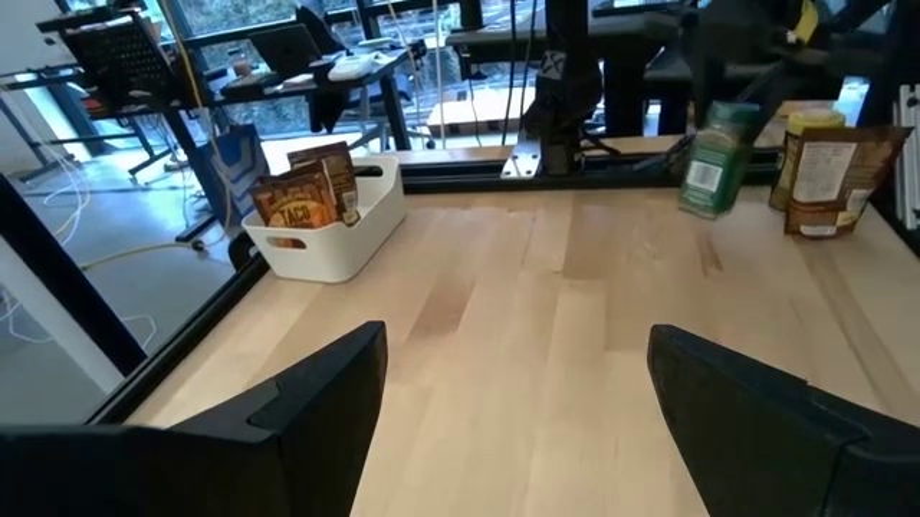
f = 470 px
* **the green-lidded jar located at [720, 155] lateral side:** right
